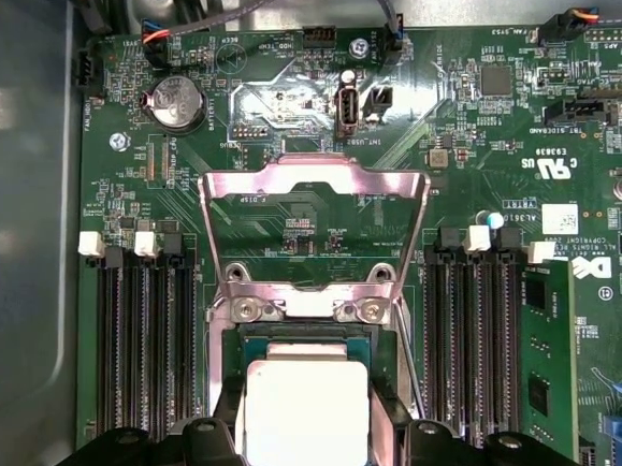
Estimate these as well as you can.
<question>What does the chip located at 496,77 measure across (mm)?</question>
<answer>12 millimeters</answer>
